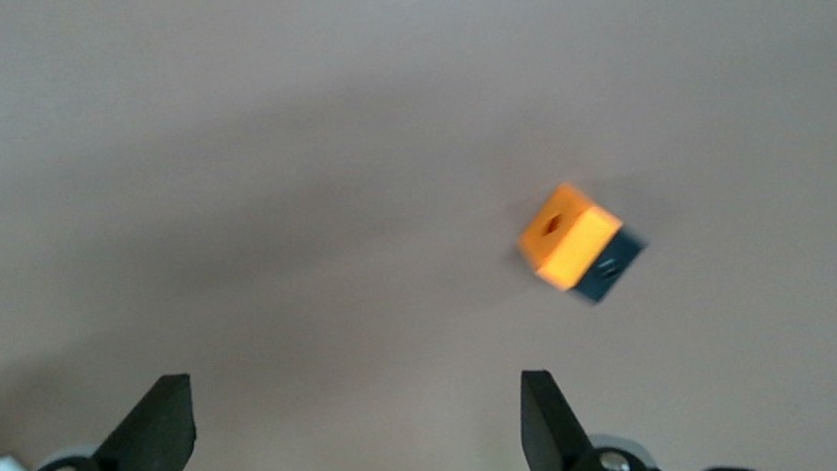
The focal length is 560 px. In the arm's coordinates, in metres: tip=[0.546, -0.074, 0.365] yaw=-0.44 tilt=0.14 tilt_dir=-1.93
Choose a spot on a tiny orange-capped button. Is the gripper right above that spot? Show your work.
Tiny orange-capped button: at (571, 231)
Spot straight below the gripper: (373, 142)
Gap right in the picture ≈ 0.167 m
Gap up in the picture ≈ -0.065 m
Picture right, in the arm's axes = (cos(yaw), sin(yaw)) = (cos(-0.44), sin(-0.44)) = (0.905, -0.426)
Picture up, in the arm's axes = (-sin(yaw), cos(yaw)) = (0.426, 0.905)
Move = gap right × picture right + gap up × picture up = 0.167 × (0.905, -0.426) + (-0.065) × (0.426, 0.905) = (0.123, -0.130) m
Goal = tip + move = (0.546, -0.074) + (0.123, -0.130) = (0.669, -0.204) m
Distance to move = √(0.123² + (-0.130)²) = 0.179 m
Lined up (within 0.02 m)? 0.179 ≥ 0.02, so no
